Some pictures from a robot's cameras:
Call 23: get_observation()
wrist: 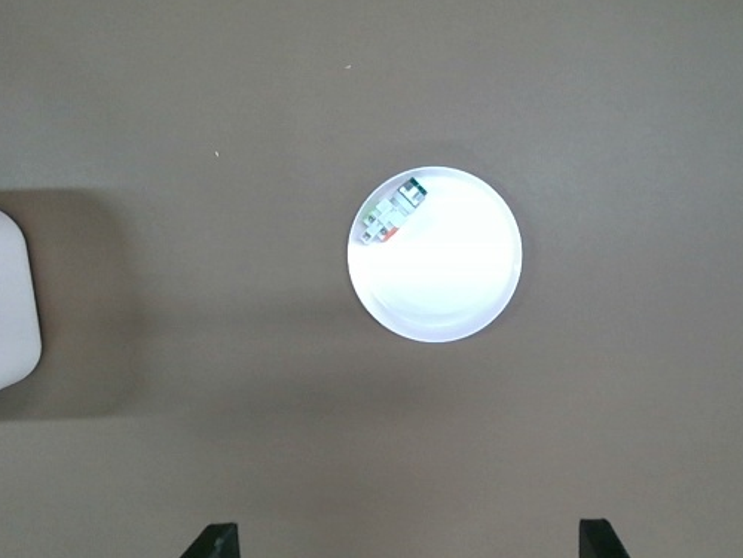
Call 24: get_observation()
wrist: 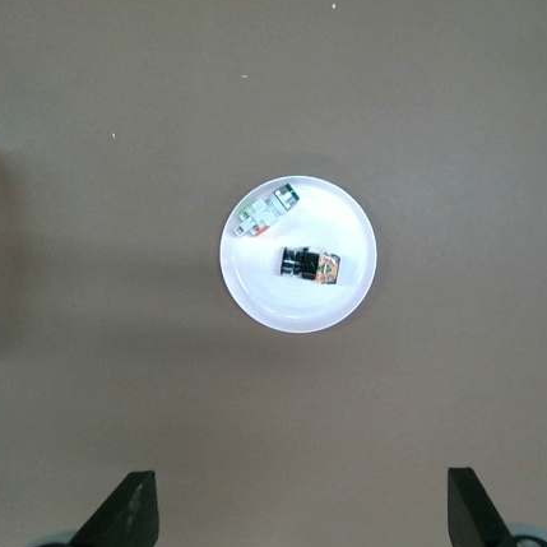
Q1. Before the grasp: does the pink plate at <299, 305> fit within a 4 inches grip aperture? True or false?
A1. False

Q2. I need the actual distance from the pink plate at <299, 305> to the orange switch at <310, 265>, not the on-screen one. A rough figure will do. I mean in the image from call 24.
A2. I get 2 inches.

